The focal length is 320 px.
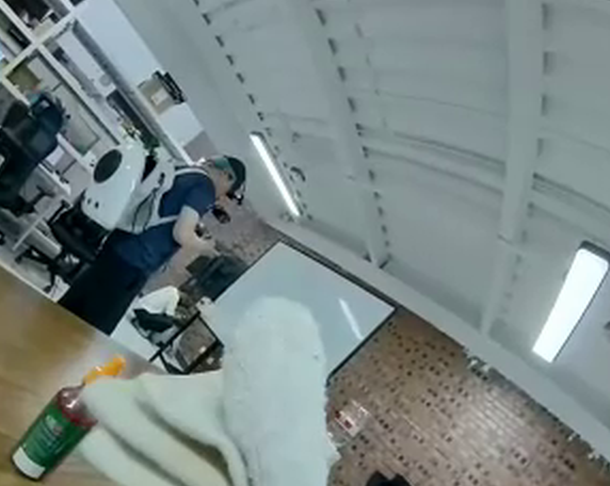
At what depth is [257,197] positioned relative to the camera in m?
5.039

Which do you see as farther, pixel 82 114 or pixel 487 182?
pixel 82 114

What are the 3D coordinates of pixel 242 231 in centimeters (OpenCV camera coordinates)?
(-99.5, -20.7, 522.4)

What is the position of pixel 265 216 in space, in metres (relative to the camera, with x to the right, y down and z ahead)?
(-0.607, -0.425, 5.165)

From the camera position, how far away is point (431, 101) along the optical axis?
2333 mm

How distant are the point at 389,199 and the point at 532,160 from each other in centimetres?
175.0

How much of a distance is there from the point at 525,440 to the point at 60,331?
3.463 metres

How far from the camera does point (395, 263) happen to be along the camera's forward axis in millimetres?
4117

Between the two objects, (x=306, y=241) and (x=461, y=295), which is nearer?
(x=461, y=295)

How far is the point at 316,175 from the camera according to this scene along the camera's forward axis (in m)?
4.181

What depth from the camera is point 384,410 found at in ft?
9.300

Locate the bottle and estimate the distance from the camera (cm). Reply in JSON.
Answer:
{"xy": [52, 429], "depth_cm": 23.5}

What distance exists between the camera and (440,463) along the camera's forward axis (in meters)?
2.348

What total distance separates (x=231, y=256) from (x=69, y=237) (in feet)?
8.262

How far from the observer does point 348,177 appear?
3.365 metres

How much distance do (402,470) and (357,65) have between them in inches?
134.93

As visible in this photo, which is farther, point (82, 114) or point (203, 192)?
point (82, 114)

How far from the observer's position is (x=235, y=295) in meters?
2.390
